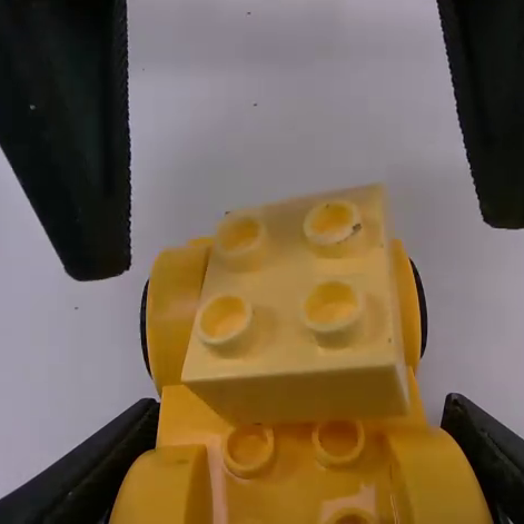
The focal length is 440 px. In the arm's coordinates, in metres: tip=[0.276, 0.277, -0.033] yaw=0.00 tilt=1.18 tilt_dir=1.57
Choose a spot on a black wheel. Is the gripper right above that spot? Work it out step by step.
Black wheel: pixel (422, 313)
Going straight down, the gripper lands at: (301, 422)
Offset right in the image ~ 0.028 m
Offset up in the image ~ 0.019 m
Image right, in the arm's axes = (cos(yaw), sin(yaw)) = (cos(0.00), sin(0.00)) = (1.000, 0.000)
Image up, in the arm's axes = (-sin(yaw), cos(yaw)) = (0.000, 1.000)
Move = offset right * image right + offset up * image up = 0.028 * (1.000, 0.000) + 0.019 * (0.000, 1.000) = (0.028, 0.019) m
Goal = tip + move = (0.276, 0.277) + (0.028, 0.019) = (0.304, 0.296) m
Distance to move = sqrt(0.028**2 + 0.019**2) = 0.034 m
Lined up (within 0.02 m)? 0.034 >= 0.02, so no
